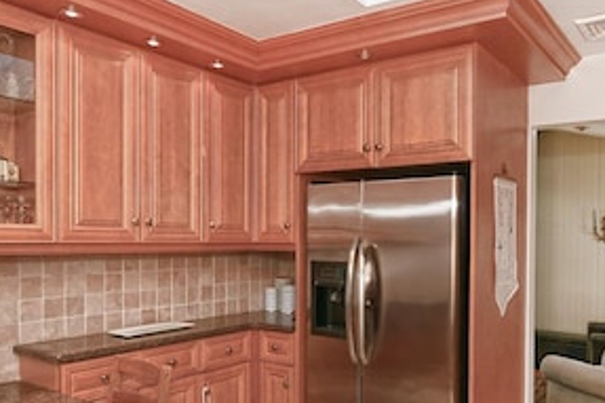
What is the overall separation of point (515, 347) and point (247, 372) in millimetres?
1575

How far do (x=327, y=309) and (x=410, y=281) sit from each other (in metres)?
0.58

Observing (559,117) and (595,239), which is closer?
(559,117)

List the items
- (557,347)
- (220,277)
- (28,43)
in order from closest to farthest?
(28,43)
(220,277)
(557,347)

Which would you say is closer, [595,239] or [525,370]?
[525,370]

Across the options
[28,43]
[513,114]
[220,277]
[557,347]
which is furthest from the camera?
[557,347]

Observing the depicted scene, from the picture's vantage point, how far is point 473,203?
260 centimetres

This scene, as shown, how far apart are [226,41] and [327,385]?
74.6 inches

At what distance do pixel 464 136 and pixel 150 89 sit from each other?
1570 mm

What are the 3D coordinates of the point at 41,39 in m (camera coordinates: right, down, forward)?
(-1.08, -0.66, 2.58)

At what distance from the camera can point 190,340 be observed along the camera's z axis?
300 centimetres

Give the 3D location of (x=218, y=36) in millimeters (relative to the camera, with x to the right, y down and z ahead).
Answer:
(-403, -810, 2993)

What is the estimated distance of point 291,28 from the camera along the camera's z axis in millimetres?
2979

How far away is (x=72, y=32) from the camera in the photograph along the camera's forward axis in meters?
2.68

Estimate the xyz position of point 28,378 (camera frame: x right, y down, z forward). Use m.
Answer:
(-1.24, 0.83, 2.67)

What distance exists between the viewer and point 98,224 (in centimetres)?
271

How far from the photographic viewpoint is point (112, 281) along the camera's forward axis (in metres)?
3.16

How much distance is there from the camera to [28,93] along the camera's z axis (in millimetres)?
2542

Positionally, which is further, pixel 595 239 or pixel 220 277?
pixel 595 239

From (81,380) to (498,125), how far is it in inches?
92.1

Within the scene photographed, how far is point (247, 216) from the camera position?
3453mm

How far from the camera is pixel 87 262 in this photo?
3061 mm

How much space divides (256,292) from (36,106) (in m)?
1.89
